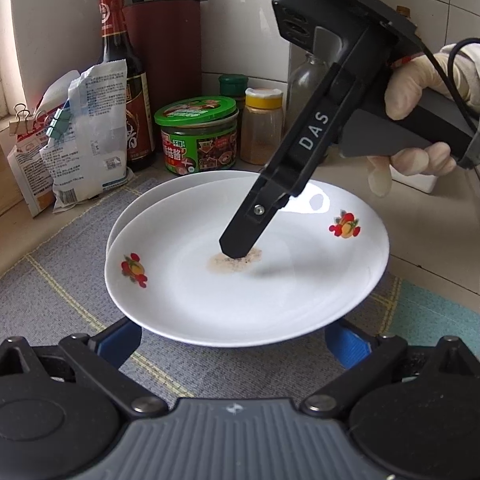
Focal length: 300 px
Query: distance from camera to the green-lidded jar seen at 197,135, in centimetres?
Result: 31.6 centimetres or so.
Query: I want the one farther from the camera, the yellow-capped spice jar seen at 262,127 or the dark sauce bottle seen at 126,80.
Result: The yellow-capped spice jar.
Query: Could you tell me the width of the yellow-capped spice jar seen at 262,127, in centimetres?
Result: 5.2 centimetres
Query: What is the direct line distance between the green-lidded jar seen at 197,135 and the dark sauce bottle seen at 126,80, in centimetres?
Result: I'd say 11.0 centimetres.
